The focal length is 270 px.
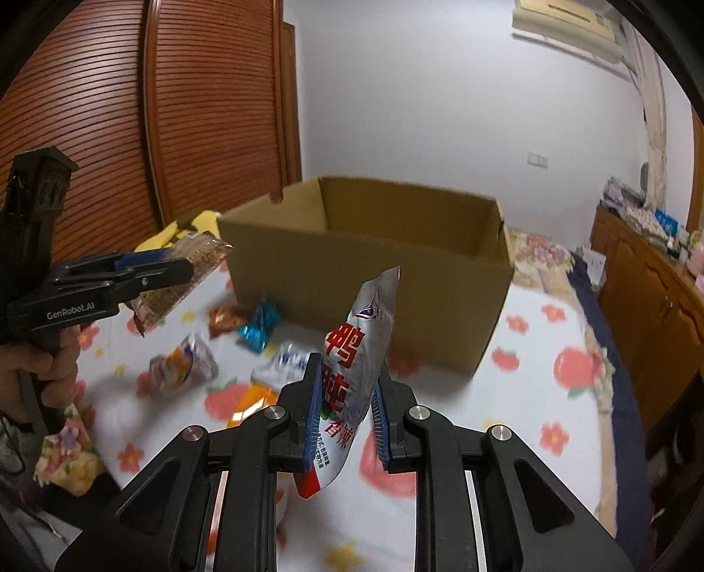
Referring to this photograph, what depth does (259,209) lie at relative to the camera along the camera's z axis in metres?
0.339

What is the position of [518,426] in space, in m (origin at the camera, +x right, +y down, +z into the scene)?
(0.154, 0.119, 0.182)

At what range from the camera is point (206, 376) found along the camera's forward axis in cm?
24.2

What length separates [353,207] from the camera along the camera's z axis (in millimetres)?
448

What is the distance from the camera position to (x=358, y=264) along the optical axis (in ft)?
0.735

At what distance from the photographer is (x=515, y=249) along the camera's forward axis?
1067mm

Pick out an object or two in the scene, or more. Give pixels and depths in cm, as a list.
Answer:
- box (352, 273): 23.2 cm
- bar (194, 269): 17.0 cm
- flowered cloth (549, 396): 19.9 cm

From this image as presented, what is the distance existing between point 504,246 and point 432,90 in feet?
6.416

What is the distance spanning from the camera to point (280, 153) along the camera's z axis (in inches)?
46.97

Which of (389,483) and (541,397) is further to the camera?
(541,397)

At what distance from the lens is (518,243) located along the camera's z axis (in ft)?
3.582

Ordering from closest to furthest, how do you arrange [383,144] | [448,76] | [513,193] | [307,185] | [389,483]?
[389,483] < [307,185] < [448,76] < [513,193] < [383,144]

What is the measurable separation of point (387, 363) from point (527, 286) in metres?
0.865

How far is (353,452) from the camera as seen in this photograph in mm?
183

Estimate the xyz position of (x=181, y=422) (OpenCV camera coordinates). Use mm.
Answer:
(-150, 120, 194)

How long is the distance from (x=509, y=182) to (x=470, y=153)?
362 millimetres

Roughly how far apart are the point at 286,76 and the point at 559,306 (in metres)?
1.458

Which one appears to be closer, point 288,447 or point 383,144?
point 288,447
